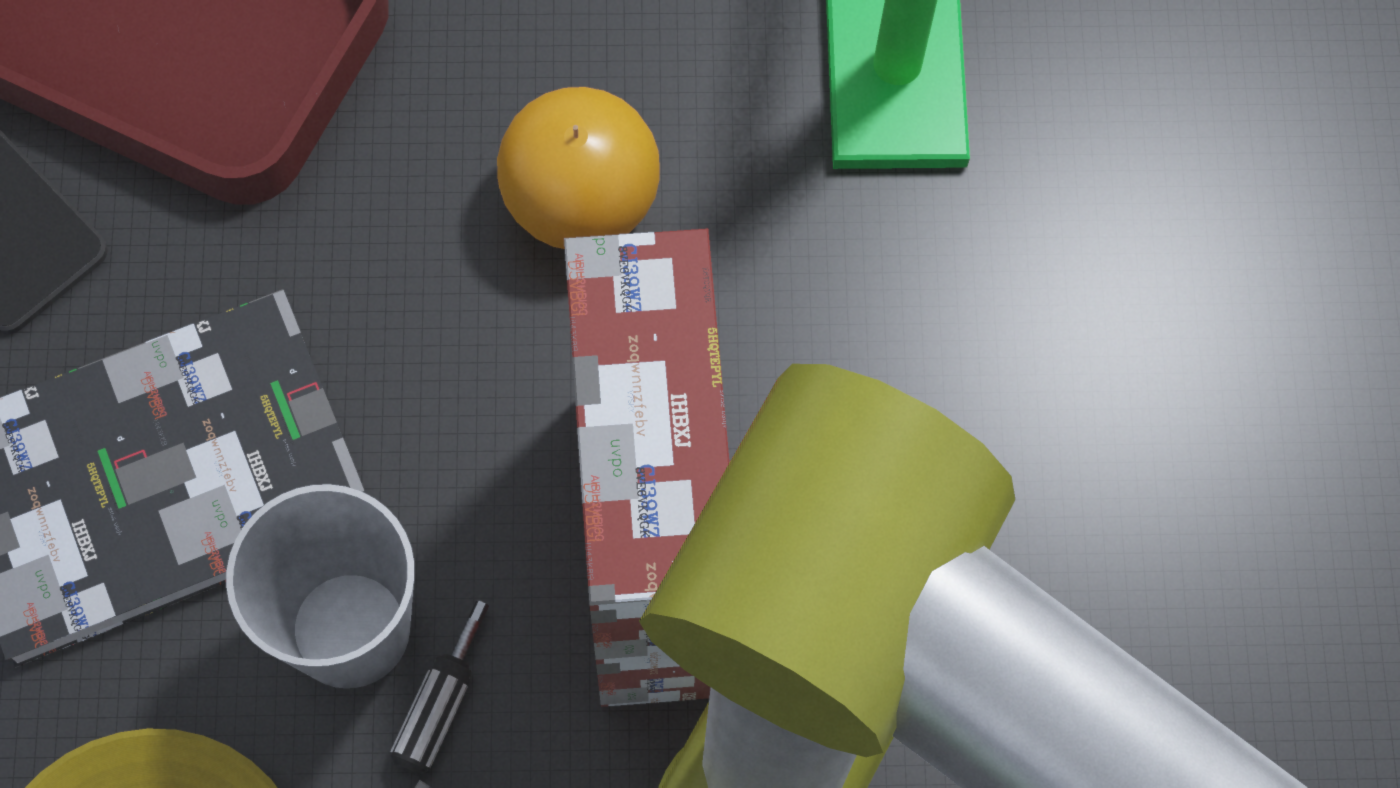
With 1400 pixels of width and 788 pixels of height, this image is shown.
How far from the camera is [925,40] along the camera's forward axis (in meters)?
1.20

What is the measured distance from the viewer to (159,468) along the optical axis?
1.16 meters

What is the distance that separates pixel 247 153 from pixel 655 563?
1.343 feet

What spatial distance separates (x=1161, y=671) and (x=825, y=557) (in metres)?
0.58

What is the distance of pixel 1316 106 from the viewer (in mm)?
1253

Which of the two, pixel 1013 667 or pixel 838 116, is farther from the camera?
pixel 838 116

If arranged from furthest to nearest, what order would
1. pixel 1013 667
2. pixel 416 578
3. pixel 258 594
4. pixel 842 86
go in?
1. pixel 842 86
2. pixel 416 578
3. pixel 258 594
4. pixel 1013 667

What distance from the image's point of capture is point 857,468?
61.8 cm

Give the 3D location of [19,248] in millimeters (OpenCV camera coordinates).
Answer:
(-354, -76, 1204)

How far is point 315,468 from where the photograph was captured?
115.7 centimetres

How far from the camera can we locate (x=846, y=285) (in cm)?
121.4

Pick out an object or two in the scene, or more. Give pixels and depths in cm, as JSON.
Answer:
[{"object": "screwdriver", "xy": [436, 702], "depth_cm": 111.7}, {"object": "box", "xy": [642, 436], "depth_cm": 96.6}]

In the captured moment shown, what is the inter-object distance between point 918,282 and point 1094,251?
0.313 feet

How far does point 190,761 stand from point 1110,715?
2.006ft

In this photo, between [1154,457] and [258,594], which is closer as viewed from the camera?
[258,594]

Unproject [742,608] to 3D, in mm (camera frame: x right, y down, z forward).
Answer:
(11, 56, 606)

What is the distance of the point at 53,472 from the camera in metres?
1.15

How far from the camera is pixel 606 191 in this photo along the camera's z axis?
45.52 inches
